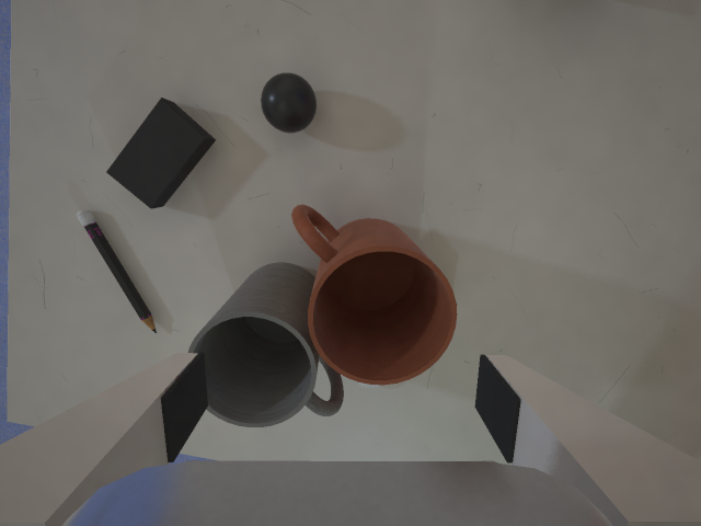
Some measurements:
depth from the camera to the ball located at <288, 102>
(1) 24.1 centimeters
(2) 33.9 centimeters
1
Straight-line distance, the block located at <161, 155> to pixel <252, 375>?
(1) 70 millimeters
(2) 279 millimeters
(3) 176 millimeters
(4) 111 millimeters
3
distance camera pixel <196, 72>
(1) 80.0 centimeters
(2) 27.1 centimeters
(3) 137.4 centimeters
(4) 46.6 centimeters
2
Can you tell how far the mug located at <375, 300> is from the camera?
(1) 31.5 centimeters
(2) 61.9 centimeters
1
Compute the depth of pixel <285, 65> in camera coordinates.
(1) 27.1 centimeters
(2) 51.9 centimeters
1
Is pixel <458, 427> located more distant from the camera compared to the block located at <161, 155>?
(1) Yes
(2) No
1
